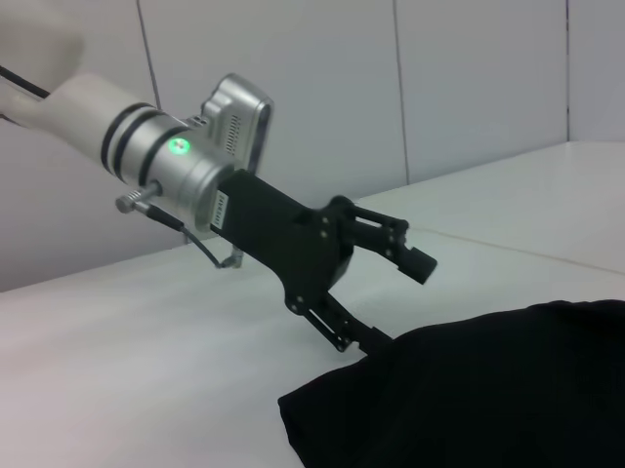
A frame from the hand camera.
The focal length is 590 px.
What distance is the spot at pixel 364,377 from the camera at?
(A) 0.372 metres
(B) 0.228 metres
A
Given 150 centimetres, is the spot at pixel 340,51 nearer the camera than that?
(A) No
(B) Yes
B
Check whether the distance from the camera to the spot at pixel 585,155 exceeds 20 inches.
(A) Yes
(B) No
A
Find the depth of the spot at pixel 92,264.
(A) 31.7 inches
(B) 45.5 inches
A
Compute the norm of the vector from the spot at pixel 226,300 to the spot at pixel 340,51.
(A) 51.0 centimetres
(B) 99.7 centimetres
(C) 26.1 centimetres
A
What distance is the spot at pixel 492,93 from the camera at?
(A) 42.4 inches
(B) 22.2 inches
A
